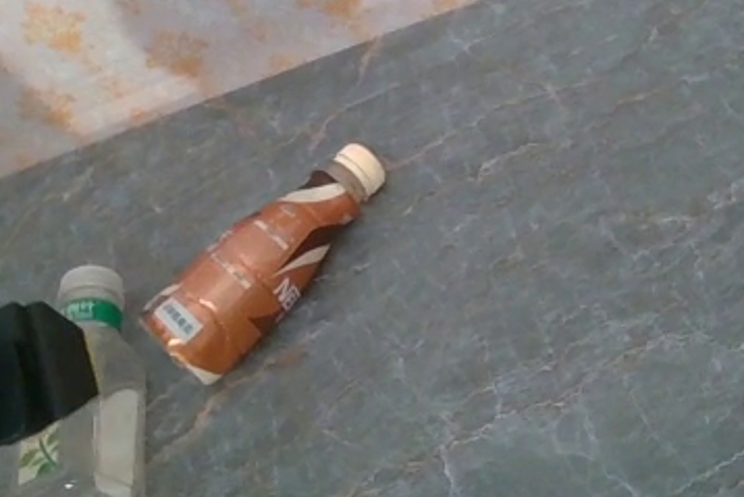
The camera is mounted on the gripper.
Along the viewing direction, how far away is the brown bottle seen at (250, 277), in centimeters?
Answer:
That's 44.7 cm.
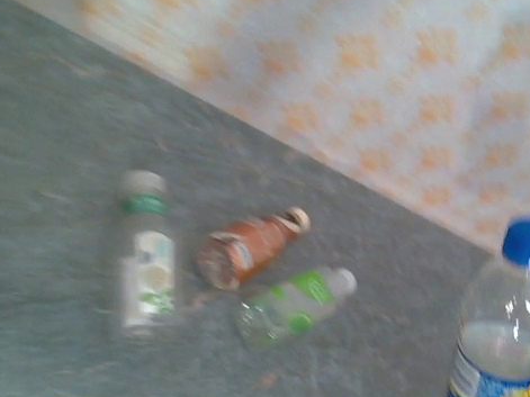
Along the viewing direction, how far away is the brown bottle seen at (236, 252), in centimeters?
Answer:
That's 43.8 cm.
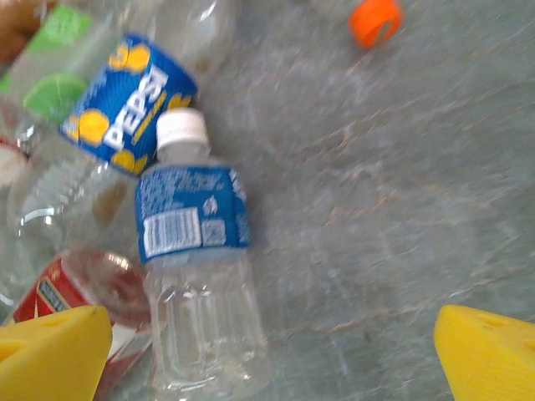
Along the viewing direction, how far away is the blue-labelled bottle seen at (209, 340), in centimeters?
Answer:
That's 17.9 cm.
